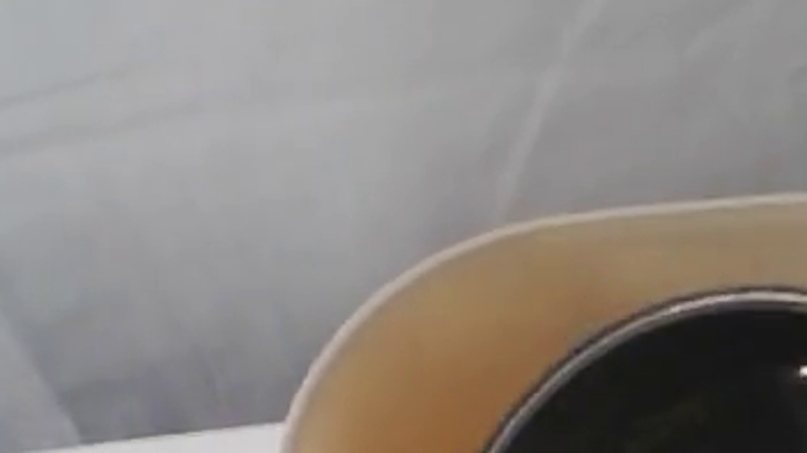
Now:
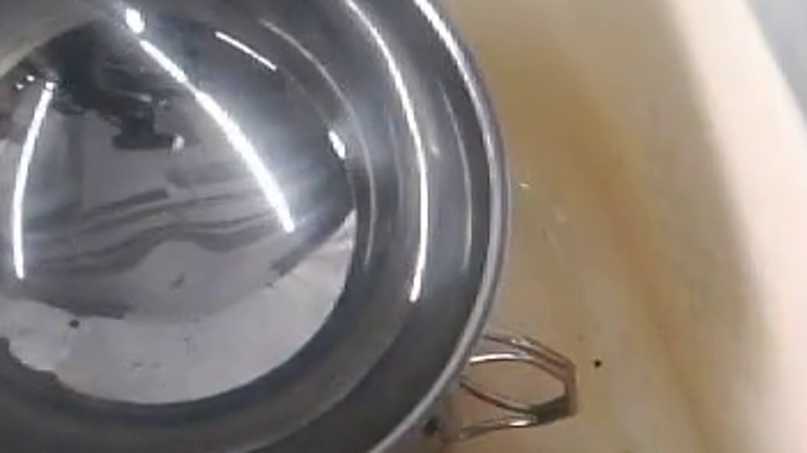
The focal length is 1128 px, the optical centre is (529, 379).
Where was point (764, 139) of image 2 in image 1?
out of view
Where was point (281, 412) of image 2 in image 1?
out of view
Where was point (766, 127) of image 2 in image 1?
out of view
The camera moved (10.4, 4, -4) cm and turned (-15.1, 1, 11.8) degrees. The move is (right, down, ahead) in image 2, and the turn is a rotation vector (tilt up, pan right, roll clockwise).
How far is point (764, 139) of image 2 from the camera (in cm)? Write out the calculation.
In image 1: out of view, so can't triangulate
Depth ~ 19.4 cm
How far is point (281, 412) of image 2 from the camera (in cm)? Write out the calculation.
In image 1: out of view, so can't triangulate
Depth ~ 19.2 cm
